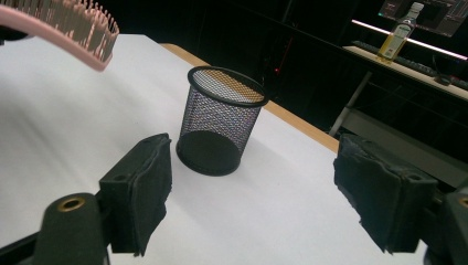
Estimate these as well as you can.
Estimate the camera-relative 3D coordinates of the bottle. Units: cm. Axes: x forward, y right, z down.
(102.1, 71.4, -44.7)
Give the position of the cup in the camera frame (x forward, y right, z down), in cm.
(23.8, -0.8, -1.6)
